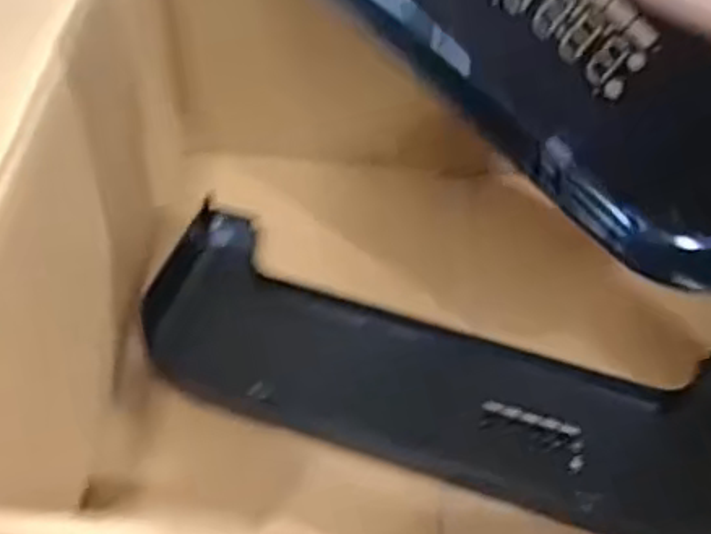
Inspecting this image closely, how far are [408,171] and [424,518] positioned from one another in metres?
0.338

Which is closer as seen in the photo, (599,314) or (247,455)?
(247,455)

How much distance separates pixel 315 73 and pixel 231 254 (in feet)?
0.603

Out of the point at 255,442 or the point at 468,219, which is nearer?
the point at 255,442

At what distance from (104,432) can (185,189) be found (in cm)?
25.7

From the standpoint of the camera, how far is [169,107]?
2.763 ft

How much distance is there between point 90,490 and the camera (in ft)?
2.200

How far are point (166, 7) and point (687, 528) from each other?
59.9 cm

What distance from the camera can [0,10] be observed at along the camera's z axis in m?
0.753

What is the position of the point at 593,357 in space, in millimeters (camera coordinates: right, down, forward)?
(223, 85, 865)

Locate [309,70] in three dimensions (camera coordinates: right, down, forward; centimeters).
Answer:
(-4.2, -18.0, 84.9)

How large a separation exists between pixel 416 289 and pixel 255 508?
0.238m

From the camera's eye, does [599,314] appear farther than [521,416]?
Yes

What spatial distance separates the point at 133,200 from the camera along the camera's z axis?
74.2 cm

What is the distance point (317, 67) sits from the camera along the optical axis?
84.6cm

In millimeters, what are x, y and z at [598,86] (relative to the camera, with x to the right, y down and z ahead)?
(129, -96, 489)

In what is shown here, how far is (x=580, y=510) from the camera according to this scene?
0.690 metres

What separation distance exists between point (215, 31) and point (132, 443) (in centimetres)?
37.1

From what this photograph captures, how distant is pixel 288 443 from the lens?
2.330 ft

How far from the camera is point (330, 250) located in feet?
2.662

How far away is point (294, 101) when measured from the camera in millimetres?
862
